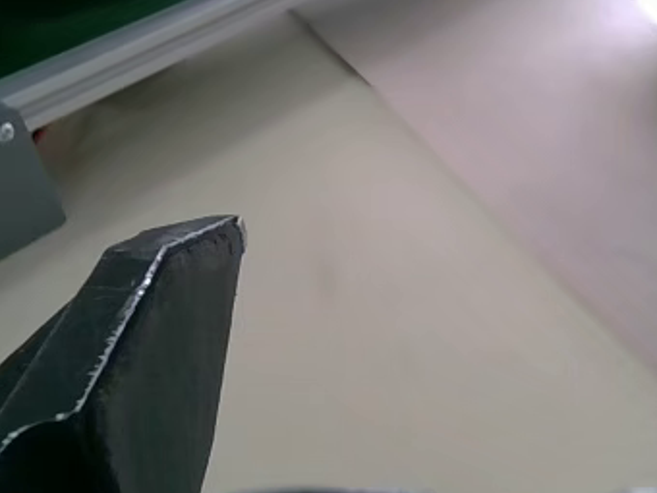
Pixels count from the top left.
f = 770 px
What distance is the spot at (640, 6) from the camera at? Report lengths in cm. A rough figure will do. 44
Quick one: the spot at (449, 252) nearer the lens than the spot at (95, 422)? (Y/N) N
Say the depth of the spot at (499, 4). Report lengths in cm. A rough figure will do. 44
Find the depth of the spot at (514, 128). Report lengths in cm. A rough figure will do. 36
